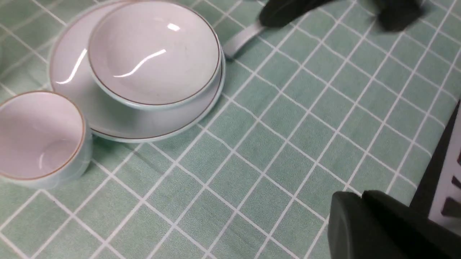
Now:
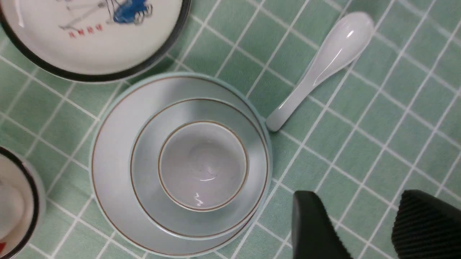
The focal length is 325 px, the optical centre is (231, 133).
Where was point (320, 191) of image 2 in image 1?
[268, 114]
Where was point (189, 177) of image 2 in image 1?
[145, 79]
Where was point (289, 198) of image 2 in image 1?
[238, 116]
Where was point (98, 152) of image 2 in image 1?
[62, 42]
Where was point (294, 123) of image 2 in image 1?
[248, 57]
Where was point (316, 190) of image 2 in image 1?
[264, 112]
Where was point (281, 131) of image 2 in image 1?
[236, 60]
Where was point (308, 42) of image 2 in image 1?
[262, 1]
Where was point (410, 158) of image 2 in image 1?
[349, 98]
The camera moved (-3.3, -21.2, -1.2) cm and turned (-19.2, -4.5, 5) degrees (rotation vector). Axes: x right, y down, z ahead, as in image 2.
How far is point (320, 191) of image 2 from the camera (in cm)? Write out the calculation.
Match in image 1: (268, 114)
Lens distortion: small
Without the rotation = (268, 114) rotated by (19.2, 4.5, -5) degrees = (291, -8)
Disparity in y = -8 - 191 = -199 px
Pixels from centre = -8 - 133 = -141 px
Depth = (focal length * move down - pixels from centre * move ahead) / disparity = (325 * (-21.2) - (-141) * (-1.2)) / (-199) = (-6890 - 169.2) / (-199) = -7059.2 / (-199) = 35.5 cm
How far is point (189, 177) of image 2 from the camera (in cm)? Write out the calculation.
Match in image 1: (145, 79)
Lens distortion: small
Without the rotation = (145, 79) rotated by (19.2, 4.5, -5) degrees = (154, -34)
Disparity in y = -34 - 177 = -211 px
Pixels from centre = -34 - 133 = -167 px
Depth = (focal length * move down - pixels from centre * move ahead) / disparity = (325 * (-21.2) - (-167) * (-1.2)) / (-211) = (-6890 - 200.4) / (-211) = -7090.4 / (-211) = 33.6 cm
